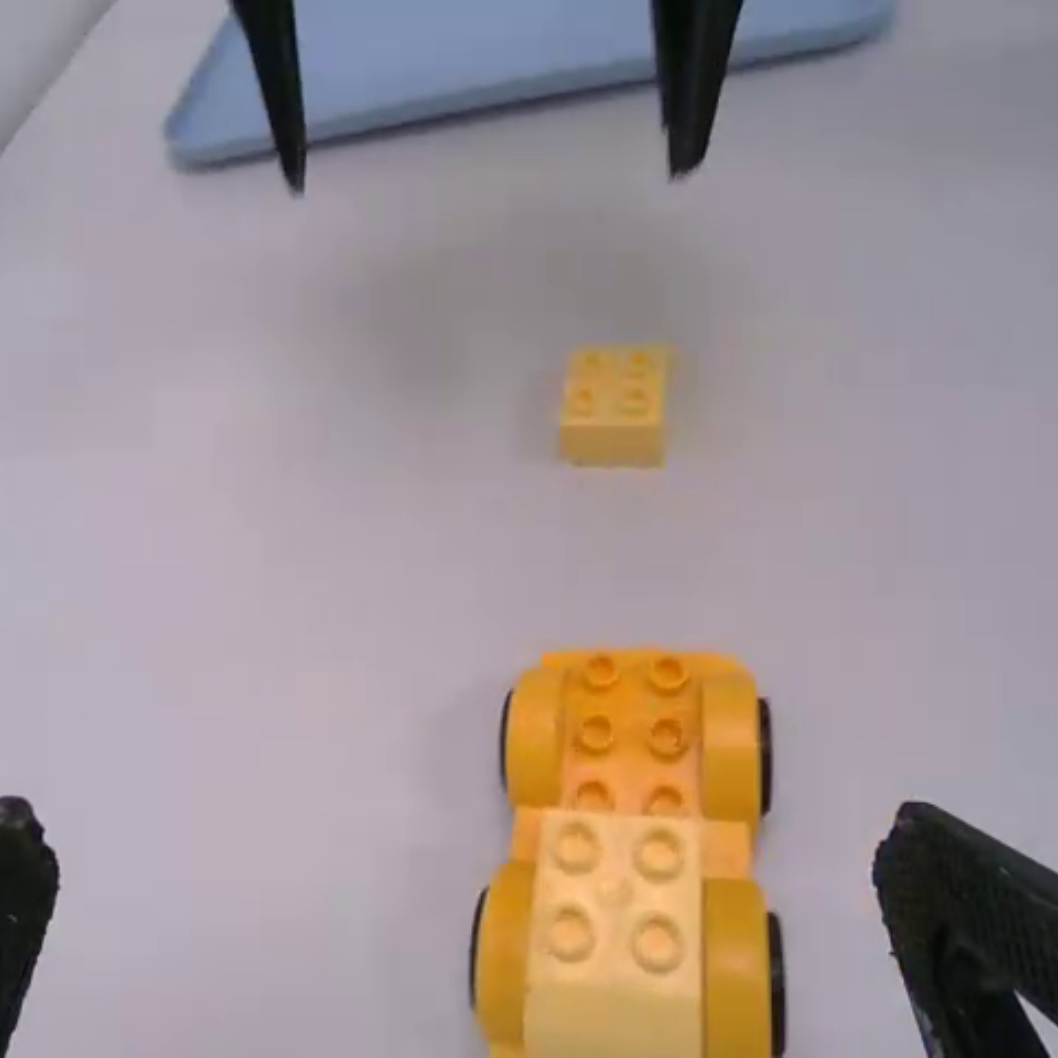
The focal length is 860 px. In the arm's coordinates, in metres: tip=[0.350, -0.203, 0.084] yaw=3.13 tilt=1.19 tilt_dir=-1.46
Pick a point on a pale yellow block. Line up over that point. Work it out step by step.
Pale yellow block: at (613, 970)
Where the gripper would land: (592, 1010)
Offset right in the picture ~ 0.005 m
Offset up in the picture ~ 0.006 m
Picture right, in the arm's axes = (cos(yaw), sin(yaw)) = (cos(3.13), sin(3.13)) = (-1.000, 0.012)
Picture up, in the arm's axes = (-sin(yaw), cos(yaw)) = (-0.012, -1.000)
Move = offset right * picture right + offset up * picture up = 0.005 * (-1.000, 0.012) + 0.006 * (-0.012, -1.000) = (-0.005, -0.006) m
New position = tip + move = (0.350, -0.203) + (-0.005, -0.006) = (0.345, -0.209) m
Distance to move = sqrt((-0.005)**2 + (-0.006)**2) = 0.008 m
Lined up already (within 0.02 m)? 0.008 < 0.02, so yes
